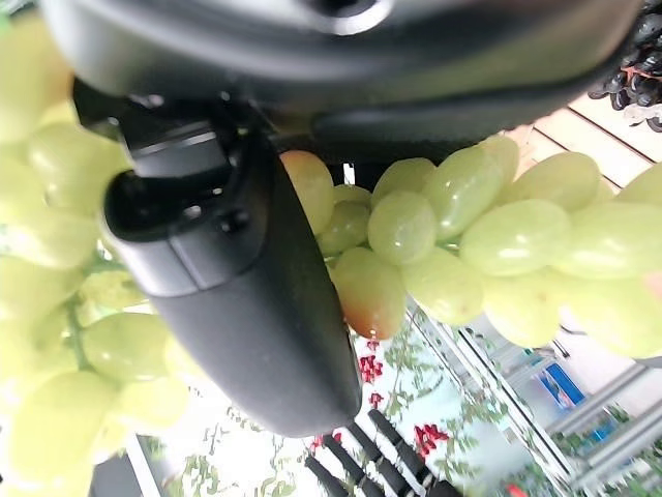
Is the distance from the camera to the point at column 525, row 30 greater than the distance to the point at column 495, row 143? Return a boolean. False
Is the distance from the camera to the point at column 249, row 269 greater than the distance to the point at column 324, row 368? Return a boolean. False
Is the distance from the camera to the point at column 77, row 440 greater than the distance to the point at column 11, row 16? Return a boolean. True
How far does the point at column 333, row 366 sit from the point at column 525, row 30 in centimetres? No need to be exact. 8 cm.
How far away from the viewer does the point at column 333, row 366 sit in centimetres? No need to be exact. 9 cm.
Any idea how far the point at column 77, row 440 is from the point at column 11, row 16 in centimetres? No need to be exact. 11 cm.
